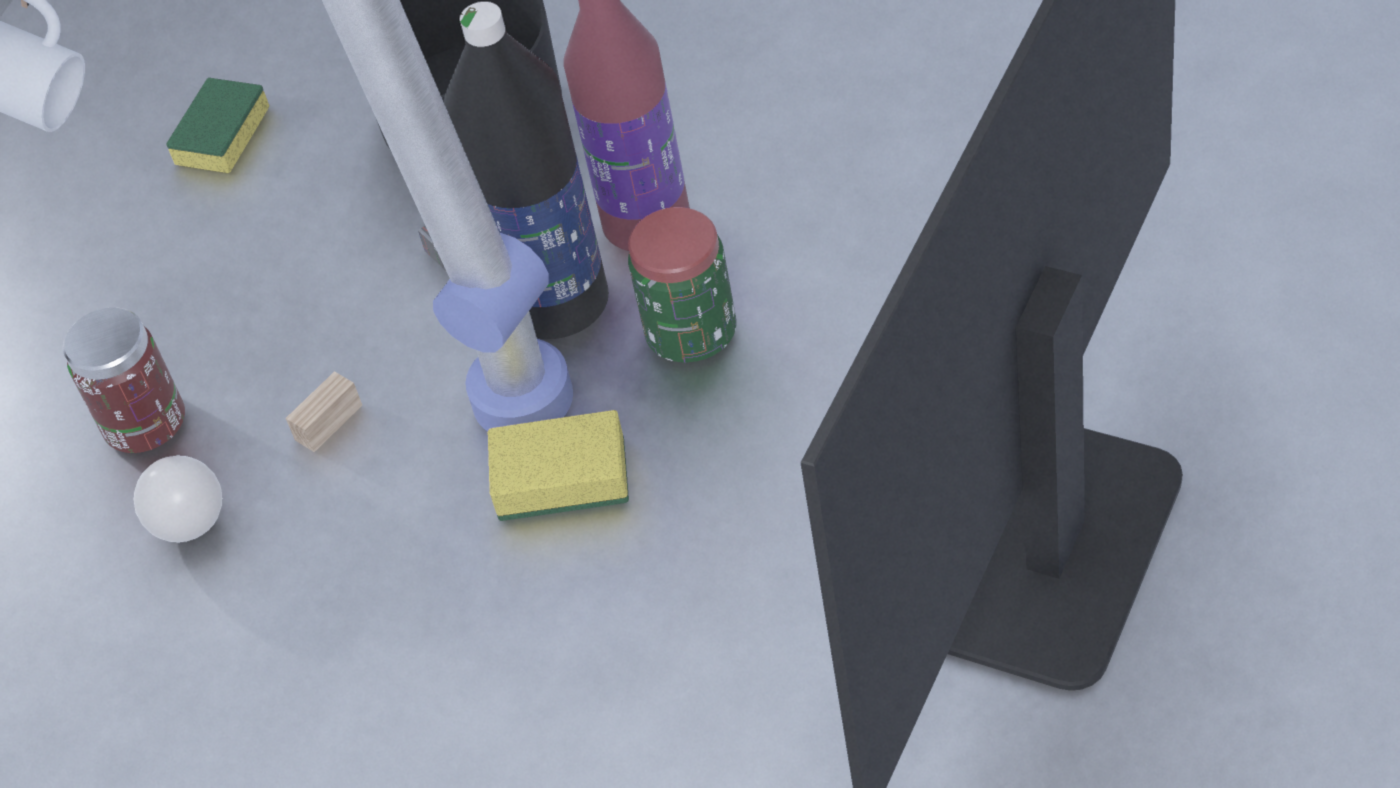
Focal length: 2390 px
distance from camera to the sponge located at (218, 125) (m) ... 2.1
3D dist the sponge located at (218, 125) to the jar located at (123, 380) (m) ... 0.3
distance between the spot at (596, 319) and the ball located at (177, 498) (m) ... 0.4
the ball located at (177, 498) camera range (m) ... 1.8
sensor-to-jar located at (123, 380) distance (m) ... 1.9
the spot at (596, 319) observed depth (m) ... 1.9
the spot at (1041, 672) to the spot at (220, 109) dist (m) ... 0.9
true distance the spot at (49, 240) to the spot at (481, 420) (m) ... 0.5
